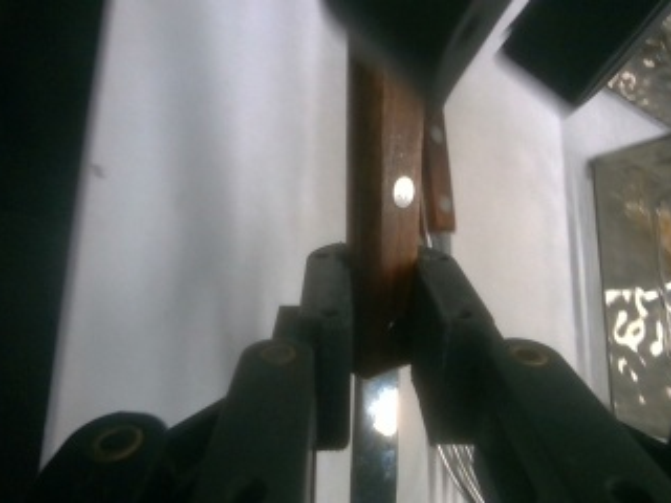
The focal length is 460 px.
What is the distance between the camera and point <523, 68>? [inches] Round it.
4
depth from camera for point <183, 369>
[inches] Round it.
5
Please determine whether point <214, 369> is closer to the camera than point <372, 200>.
no
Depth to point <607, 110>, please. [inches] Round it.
11
